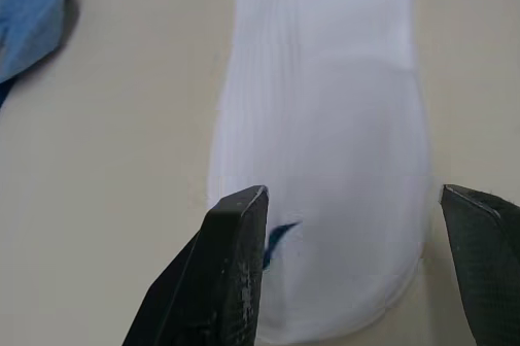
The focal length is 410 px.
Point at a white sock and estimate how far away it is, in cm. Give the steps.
Position in the image: (320, 124)
Edges: (216, 128), (425, 128)
Apparent size = 425 - 216 = 209 px
True size ~ 8.3 cm
Depth = focal length * true size / apparent size = 410 * 8.3 / 209 = 16.3 cm
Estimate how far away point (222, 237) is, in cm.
7.1
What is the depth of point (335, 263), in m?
0.130
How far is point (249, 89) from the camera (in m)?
0.173
